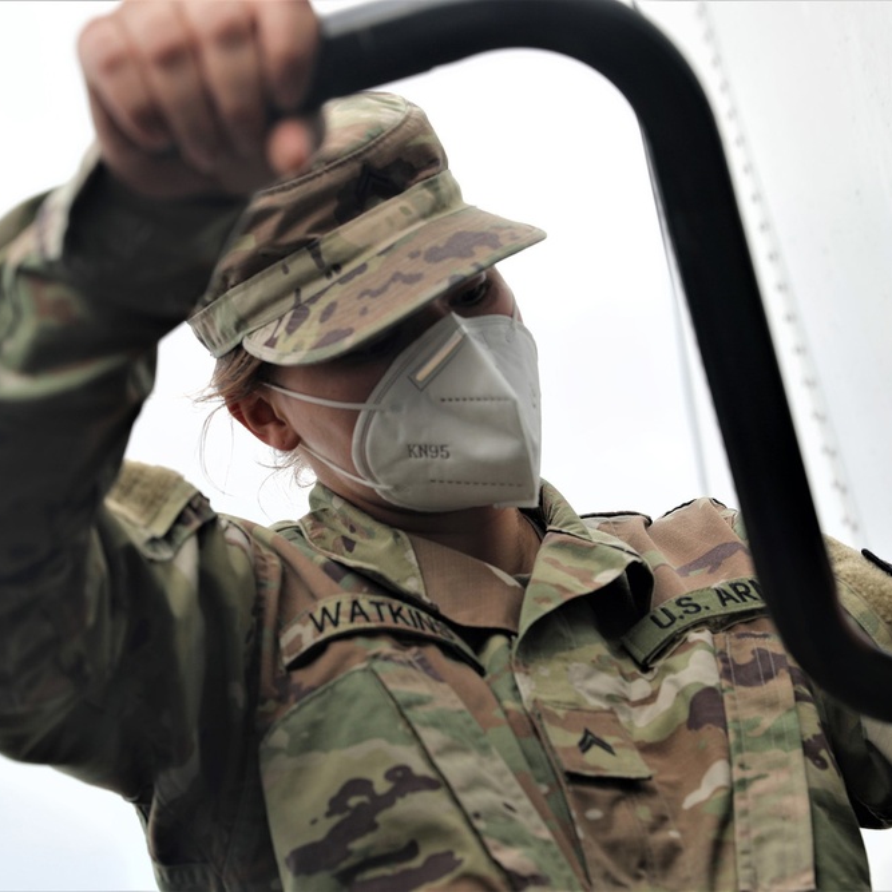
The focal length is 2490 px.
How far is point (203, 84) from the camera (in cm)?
114.5
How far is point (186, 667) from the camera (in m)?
1.418
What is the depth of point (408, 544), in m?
1.622
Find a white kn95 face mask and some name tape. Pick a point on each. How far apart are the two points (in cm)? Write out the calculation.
White kn95 face mask: pixel (451, 420), depth ≈ 159.7 cm
Name tape: pixel (361, 623), depth ≈ 152.1 cm
Difference across the image ≈ 13.7 cm
Depth difference = 159.7 - 152.1 = 7.6 cm
Straight-line distance = √(difference across the image² + depth difference²) = √(13.7² + 7.6²) = 15.7 cm
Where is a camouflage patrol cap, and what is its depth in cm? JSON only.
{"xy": [349, 240], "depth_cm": 162.1}
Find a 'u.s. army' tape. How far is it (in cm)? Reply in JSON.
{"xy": [692, 615], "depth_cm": 159.4}
